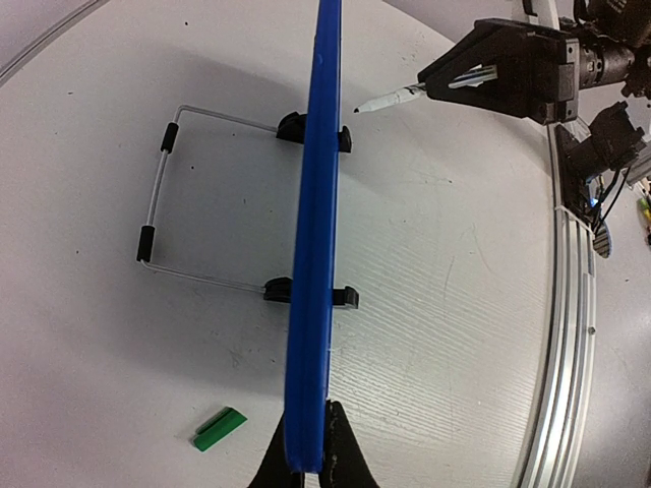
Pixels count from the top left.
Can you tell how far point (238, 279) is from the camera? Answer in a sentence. The camera is 26.5 cm from point (238, 279).
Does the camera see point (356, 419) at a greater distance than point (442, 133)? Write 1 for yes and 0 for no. 0
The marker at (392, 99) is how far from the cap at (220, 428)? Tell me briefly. Best guess: 25.8 cm.
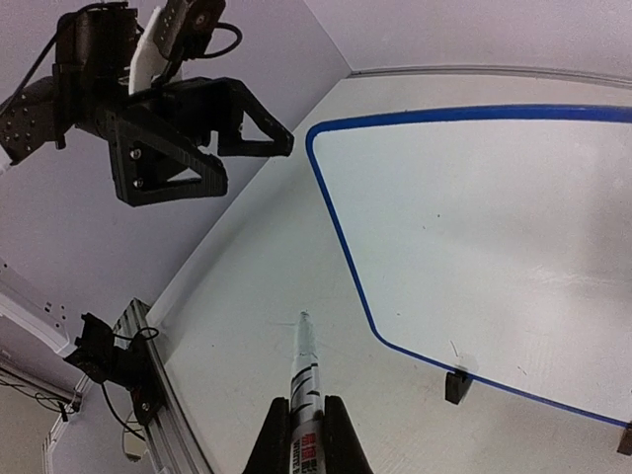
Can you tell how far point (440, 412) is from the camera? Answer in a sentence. The camera is 25.5 cm from point (440, 412).
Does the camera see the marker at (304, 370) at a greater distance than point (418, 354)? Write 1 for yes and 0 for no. 0
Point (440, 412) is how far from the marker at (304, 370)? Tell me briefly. Best guess: 21.8 cm.
